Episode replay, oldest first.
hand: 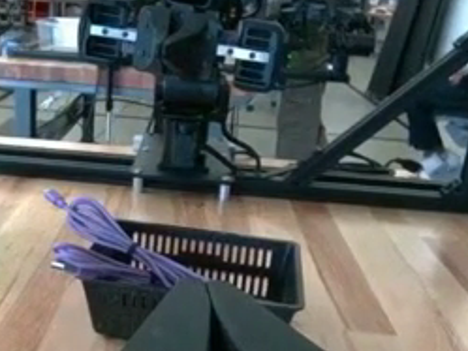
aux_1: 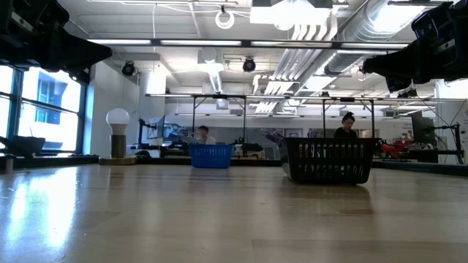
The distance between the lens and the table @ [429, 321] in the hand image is 521 millimetres.
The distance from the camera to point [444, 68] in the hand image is 748 millimetres.
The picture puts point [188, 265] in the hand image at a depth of 511 millimetres.
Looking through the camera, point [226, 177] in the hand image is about 773 millimetres away.
